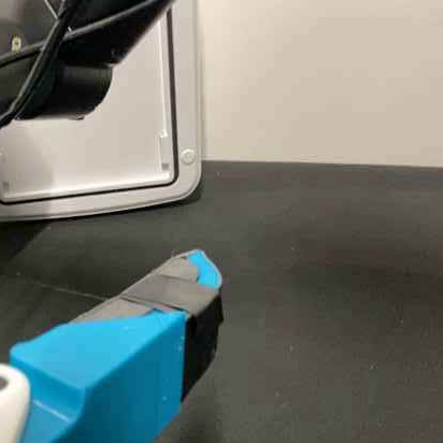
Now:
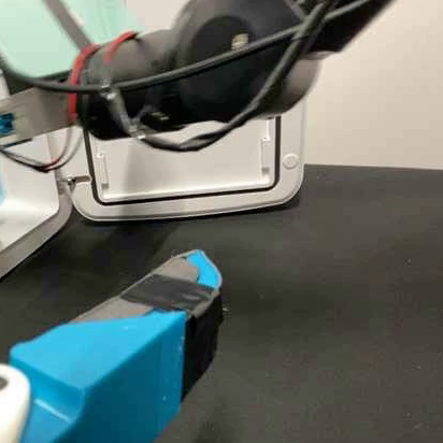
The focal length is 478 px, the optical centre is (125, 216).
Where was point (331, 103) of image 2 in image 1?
[227, 102]
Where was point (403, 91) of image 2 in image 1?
[290, 91]
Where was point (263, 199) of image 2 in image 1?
[164, 195]
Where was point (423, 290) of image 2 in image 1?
[298, 275]
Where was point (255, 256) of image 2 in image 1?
[152, 250]
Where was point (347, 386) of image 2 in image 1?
[222, 369]
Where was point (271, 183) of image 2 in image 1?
[171, 179]
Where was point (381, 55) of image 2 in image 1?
[268, 56]
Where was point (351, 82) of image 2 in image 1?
[243, 81]
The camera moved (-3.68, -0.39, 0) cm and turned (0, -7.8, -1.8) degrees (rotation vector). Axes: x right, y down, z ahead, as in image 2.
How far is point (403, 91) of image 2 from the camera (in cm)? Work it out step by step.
Same point in image 1: (290, 91)
Lens distortion: too large to triangulate
Depth ≈ 59.8 cm
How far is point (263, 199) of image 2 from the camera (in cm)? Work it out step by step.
Same point in image 1: (164, 195)
Lens distortion: small
Corrected for the turn = (164, 195) rotated by (0, 7.8, 1.8) degrees = (231, 197)
Disparity in x = 231 − 263 = -32 px
Pixels from centre = 231 − 125 = 106 px
Depth = (focal length × move right − pixels from centre × move ahead) ÷ disparity = (478 × (-3.68) − 106 × 0) ÷ (-32) = (-1759.04 − 0) ÷ (-32) = -1759.04 ÷ (-32) = 55.0 cm
